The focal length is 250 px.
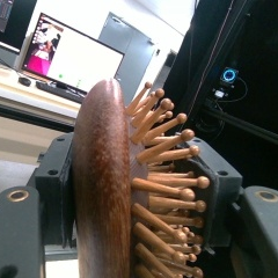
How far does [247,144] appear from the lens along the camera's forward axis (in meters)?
1.320

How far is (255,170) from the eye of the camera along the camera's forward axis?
1279 mm

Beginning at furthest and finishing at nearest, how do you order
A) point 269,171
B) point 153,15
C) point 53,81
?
point 153,15, point 53,81, point 269,171

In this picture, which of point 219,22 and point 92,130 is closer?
point 92,130

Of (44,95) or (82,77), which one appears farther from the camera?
(82,77)

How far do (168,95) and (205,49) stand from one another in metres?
0.294

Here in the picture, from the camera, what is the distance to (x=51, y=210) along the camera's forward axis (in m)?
0.077

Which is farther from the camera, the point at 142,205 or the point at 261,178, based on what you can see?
the point at 261,178

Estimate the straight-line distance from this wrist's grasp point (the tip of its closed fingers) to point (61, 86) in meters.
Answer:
1.633

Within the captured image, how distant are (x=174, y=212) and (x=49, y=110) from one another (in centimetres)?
127.8

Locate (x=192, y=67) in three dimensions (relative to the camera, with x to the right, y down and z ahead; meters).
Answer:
(0.272, -0.370, 1.360)

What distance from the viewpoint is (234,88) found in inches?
56.26

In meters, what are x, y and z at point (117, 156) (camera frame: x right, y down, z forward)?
(-0.007, 0.005, 0.075)

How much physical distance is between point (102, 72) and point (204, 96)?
0.715m

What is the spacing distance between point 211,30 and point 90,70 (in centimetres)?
77.6

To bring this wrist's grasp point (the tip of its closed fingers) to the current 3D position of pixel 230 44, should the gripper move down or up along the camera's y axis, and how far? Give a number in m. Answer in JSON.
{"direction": "up", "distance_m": 0.488}

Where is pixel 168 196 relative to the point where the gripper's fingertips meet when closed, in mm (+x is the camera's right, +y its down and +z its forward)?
(17, 12, -26)

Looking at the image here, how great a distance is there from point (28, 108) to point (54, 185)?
1260 mm

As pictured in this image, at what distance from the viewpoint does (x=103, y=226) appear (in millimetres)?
72

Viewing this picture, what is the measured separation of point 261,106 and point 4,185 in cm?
160.8

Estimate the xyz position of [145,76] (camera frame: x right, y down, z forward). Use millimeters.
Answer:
(113, -1326, 5362)

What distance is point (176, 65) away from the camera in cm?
132.9

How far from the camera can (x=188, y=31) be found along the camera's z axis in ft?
4.276

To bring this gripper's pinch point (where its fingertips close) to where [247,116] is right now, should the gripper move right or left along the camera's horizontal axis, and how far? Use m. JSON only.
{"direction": "right", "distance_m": 0.539}

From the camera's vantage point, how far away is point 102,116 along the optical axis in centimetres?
7.9

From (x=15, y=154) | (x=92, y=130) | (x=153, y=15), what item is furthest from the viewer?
(x=153, y=15)

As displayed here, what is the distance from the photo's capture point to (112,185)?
0.072 metres
